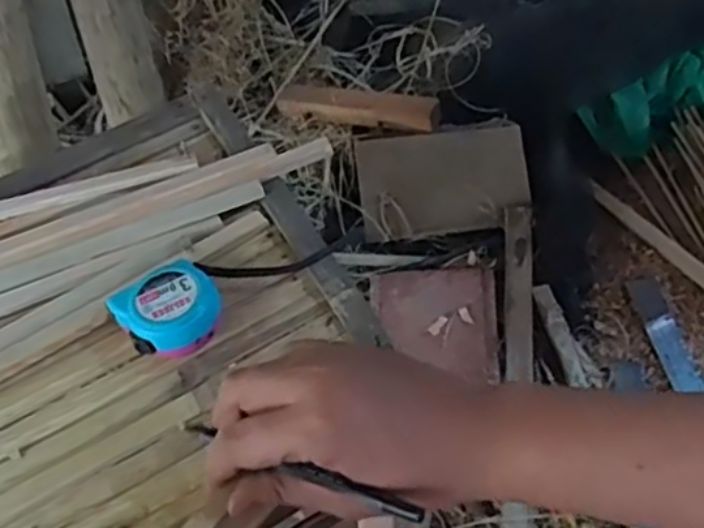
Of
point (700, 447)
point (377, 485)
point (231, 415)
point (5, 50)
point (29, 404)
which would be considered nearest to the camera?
point (700, 447)

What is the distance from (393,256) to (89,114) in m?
0.49

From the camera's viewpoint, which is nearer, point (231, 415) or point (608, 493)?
point (608, 493)

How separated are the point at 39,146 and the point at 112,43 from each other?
0.717 ft

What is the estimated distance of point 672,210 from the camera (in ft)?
3.12

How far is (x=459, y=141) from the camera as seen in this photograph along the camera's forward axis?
922mm

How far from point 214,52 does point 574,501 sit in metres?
0.79

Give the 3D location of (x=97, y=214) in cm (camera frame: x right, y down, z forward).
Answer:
(-17.9, -3.5, 56.1)

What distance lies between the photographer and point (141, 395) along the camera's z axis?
1.616 ft

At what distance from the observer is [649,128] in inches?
39.09

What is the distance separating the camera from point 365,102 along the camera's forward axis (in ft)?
3.13

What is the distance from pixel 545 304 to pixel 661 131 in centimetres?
29.8

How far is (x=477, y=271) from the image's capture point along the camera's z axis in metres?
0.89

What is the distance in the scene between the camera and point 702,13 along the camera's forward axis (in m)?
0.97

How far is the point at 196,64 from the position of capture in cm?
103.0

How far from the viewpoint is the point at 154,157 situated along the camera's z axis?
587mm

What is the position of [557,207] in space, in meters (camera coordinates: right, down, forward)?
(0.246, -0.067, 0.950)

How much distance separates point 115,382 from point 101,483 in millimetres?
66

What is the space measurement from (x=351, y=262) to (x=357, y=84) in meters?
0.24

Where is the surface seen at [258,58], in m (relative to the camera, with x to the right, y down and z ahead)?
(-0.122, -0.271, 1.045)

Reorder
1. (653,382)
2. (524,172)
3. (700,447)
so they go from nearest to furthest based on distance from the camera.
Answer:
1. (700,447)
2. (653,382)
3. (524,172)

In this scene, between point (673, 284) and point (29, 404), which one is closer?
point (29, 404)

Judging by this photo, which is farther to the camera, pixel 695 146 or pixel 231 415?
pixel 695 146
